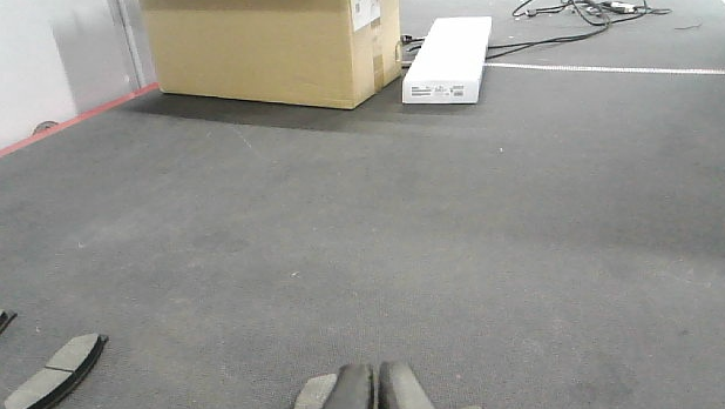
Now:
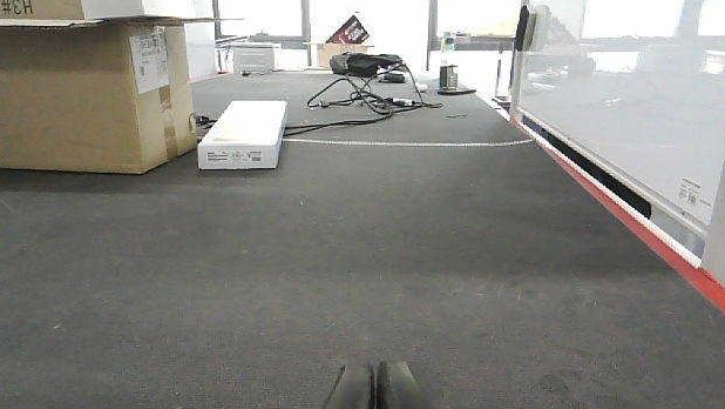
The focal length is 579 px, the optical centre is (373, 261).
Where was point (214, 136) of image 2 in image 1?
[418, 69]
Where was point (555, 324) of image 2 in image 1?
out of view
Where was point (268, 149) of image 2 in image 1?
[470, 84]
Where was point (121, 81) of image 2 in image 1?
[339, 20]
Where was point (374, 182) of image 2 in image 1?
[581, 124]
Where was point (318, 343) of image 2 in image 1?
[512, 319]
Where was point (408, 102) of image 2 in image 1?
[629, 8]
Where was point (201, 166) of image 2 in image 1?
[405, 100]
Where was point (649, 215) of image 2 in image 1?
out of view
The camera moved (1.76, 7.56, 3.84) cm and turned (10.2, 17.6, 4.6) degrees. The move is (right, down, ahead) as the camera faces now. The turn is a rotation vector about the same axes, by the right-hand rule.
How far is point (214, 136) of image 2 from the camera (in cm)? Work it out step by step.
Match in image 1: (418, 69)
Lens distortion: small
With the camera's turn undone = (418, 69) rotated by (-10.2, -17.6, -4.6) degrees = (228, 179)
Shift in y = 179 − 136 = 43 px
Pixels from centre = 179 − 261 = -82 px
Depth = (focal length × move down − pixels from centre × move ahead) / shift = (579 × 7.56 − (-82) × 3.84) / 43 = (4377.24 − (-314.88)) / 43 = 4692.12 / 43 = 109.1 cm
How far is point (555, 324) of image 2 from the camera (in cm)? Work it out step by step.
Match in image 1: out of view, so can't triangulate
Depth ≈ 53.0 cm
